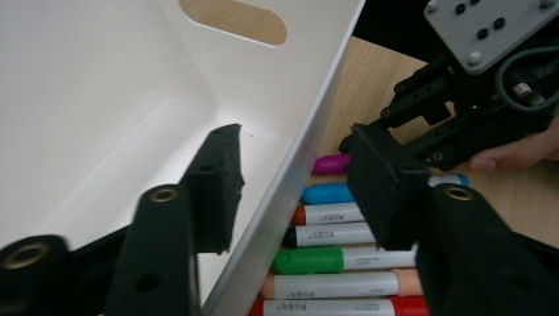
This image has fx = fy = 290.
Operator: How far from the camera would you say the magenta marker near (332, 162) is (millimeters)? Just the number.
Robot: 236
Operator: How far from the camera would you say the spot at (19, 150) is (millimeters)? Just the number.
Robot: 181
Operator: How far from the camera would you say the spot at (265, 17) is (millimeters)? Just the number.
Robot: 376
Operator: How far from the camera would you say the spot at (514, 19) is (millimeters)? Just the number.
Robot: 139
Operator: How far from the camera would you say the spot at (278, 146) is (millimeters)? Just the number.
Robot: 261
Operator: How far from the camera would you say the spot at (172, 235) is (millimeters)? Just the number.
Robot: 60
Operator: Tell me if the spot at (334, 107) is beyond 500 millimetres from the camera.
Robot: no
